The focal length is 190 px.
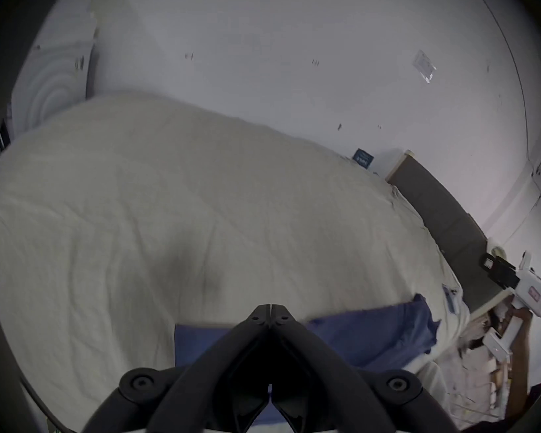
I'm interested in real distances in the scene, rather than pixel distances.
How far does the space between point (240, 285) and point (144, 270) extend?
14.7cm

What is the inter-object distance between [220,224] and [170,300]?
16.7 centimetres

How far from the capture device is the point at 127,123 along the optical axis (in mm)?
452

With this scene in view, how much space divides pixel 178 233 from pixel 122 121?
1.709 feet

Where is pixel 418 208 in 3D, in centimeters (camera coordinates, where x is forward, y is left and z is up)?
(97.1, -96.5, 6.2)

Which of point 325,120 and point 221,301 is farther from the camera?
point 325,120

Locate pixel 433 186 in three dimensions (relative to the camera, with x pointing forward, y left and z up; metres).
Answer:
(0.891, -1.047, 0.205)

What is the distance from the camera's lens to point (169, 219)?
0.299m

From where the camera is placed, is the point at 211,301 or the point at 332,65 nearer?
the point at 211,301

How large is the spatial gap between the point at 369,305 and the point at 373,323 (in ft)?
0.182

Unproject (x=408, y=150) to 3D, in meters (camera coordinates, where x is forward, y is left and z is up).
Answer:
(1.138, -1.065, 0.523)

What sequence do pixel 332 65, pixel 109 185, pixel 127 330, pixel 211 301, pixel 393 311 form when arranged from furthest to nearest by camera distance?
1. pixel 332 65
2. pixel 393 311
3. pixel 109 185
4. pixel 211 301
5. pixel 127 330

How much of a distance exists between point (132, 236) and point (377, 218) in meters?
0.794

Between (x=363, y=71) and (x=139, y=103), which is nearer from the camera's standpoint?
(x=139, y=103)

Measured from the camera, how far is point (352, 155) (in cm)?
123.2

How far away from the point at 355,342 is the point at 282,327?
0.291 meters

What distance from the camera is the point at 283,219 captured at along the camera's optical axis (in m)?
0.427

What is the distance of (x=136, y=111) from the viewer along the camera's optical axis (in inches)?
21.18

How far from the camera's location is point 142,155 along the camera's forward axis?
37.7 cm

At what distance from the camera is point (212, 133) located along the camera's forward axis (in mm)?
620

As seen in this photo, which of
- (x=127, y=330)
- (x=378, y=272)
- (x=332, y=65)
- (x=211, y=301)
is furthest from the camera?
(x=332, y=65)

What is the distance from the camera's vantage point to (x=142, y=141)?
1.359 ft

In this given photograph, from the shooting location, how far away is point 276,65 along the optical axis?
794 millimetres
